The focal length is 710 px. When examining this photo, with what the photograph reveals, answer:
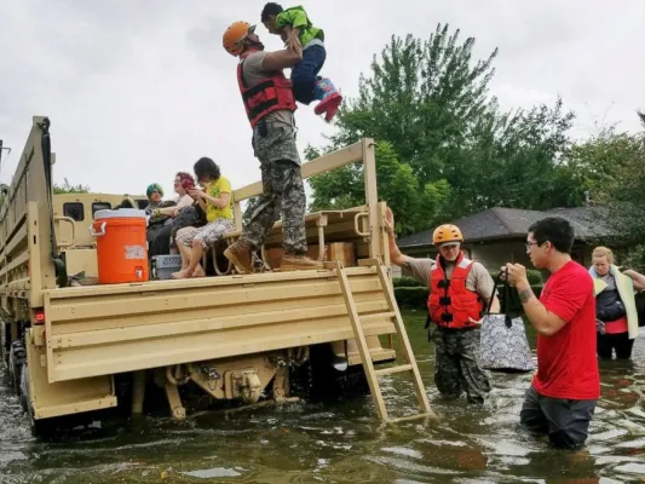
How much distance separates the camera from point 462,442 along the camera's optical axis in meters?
4.45

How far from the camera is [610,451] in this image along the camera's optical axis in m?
4.25

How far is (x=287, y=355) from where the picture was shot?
16.7 feet

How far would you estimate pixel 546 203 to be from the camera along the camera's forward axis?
4130cm

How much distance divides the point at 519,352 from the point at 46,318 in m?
3.01

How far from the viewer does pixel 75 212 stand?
7.98 m

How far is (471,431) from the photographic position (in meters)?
4.75

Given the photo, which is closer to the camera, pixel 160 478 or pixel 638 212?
pixel 160 478

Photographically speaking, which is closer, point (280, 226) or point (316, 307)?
point (316, 307)

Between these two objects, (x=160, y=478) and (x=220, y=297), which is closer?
(x=160, y=478)

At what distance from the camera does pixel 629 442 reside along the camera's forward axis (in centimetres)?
450

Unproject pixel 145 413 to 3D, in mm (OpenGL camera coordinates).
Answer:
(-1302, -1262, -5204)

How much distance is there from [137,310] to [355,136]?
111 ft

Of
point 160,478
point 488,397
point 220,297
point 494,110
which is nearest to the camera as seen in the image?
point 160,478

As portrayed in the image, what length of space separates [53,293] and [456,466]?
2.48m

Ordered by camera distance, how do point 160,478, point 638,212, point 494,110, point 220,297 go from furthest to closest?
1. point 494,110
2. point 638,212
3. point 220,297
4. point 160,478

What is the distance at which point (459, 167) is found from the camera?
128 ft

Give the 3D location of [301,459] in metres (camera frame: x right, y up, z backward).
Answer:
(-0.12, -1.27, -4.15)

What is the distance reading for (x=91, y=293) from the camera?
13.6 ft

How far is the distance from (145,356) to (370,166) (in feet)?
7.28

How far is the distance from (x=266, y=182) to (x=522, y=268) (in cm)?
223

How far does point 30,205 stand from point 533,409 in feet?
11.1

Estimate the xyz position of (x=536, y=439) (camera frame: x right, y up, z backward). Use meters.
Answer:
(1.35, -1.25, -4.50)
